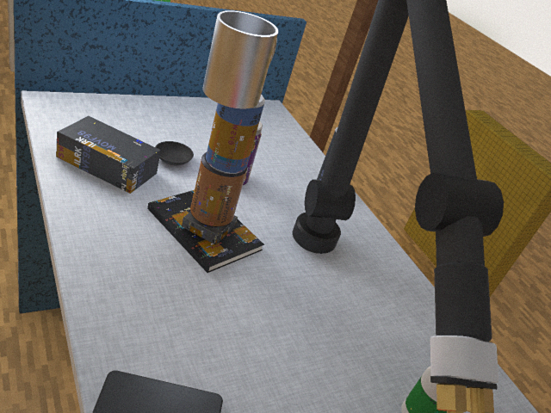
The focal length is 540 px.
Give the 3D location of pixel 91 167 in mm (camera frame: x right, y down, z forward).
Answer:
(-327, -70, 967)

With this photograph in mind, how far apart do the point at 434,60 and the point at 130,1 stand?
71.7 cm

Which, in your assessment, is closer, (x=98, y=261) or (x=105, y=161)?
(x=98, y=261)

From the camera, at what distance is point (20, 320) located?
1.517 m

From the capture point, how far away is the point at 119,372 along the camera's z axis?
26.35 inches

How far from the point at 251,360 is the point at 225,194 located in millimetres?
259

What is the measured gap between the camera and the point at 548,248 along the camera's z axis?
101.98 inches

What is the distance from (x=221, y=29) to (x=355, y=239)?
49.8cm

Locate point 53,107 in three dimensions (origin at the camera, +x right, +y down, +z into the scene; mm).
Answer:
(-456, -203, 1117)

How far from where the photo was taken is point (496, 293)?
86.45 inches

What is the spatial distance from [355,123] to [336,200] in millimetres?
138

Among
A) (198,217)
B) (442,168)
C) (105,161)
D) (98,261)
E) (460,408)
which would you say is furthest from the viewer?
(105,161)

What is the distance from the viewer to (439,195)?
1.895 ft

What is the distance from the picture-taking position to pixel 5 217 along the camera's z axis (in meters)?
1.814

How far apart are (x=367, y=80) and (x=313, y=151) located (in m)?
0.451

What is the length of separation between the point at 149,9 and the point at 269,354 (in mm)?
769

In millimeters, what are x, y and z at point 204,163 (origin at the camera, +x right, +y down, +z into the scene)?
(-110, -66, 840)

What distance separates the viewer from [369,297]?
35.96 inches

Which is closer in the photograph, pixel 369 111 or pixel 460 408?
pixel 460 408

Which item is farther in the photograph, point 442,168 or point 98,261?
point 98,261

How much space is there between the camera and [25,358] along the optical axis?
143.1 cm

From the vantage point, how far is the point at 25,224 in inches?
53.17

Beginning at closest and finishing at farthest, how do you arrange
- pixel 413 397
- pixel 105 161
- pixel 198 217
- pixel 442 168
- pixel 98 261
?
1. pixel 442 168
2. pixel 413 397
3. pixel 98 261
4. pixel 198 217
5. pixel 105 161
